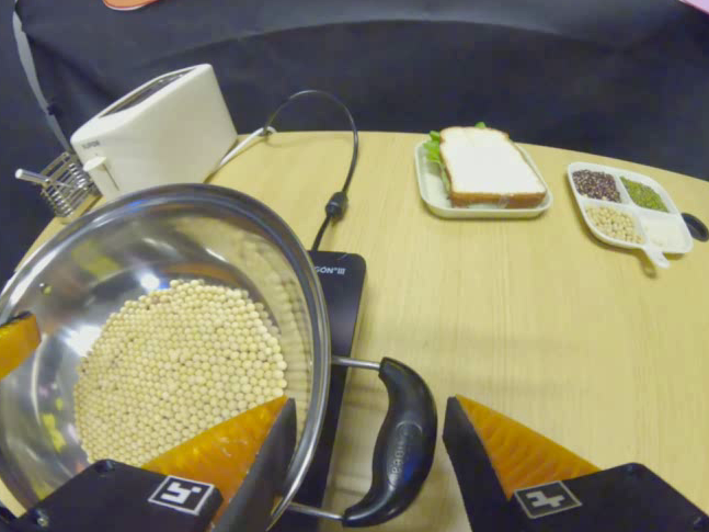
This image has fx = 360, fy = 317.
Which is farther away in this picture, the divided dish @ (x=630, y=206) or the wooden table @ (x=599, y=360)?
the divided dish

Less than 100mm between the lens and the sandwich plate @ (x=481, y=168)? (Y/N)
N

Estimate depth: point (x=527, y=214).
344mm

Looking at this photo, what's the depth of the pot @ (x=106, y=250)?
234mm

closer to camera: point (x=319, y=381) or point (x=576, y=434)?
point (x=319, y=381)

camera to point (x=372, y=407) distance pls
240mm

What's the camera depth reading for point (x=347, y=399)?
245mm

